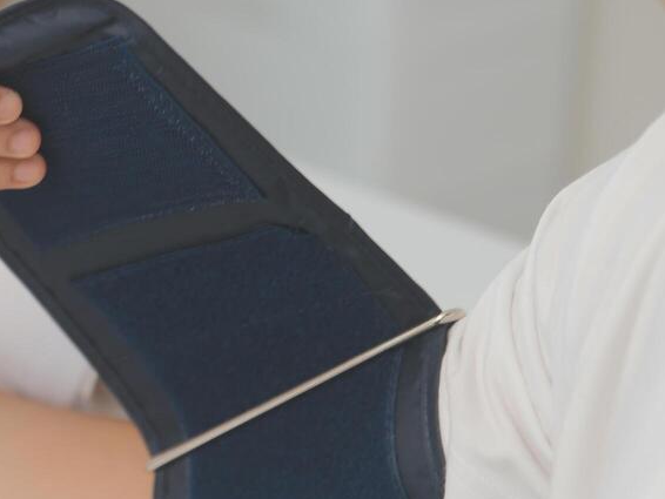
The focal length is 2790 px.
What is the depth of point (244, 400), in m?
1.110
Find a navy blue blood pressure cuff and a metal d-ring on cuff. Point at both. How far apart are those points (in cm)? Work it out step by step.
Navy blue blood pressure cuff: pixel (230, 345), depth ≈ 110.3 cm
Metal d-ring on cuff: pixel (300, 391), depth ≈ 109.6 cm
Difference in the image plane ≈ 3.2 cm
Depth difference = 110.3 − 109.6 = 0.7 cm
Total distance = √(difference in the image plane² + depth difference²) = √(3.2² + 0.7²) = 3.3 cm
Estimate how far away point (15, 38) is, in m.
0.997
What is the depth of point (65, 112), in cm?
104.1
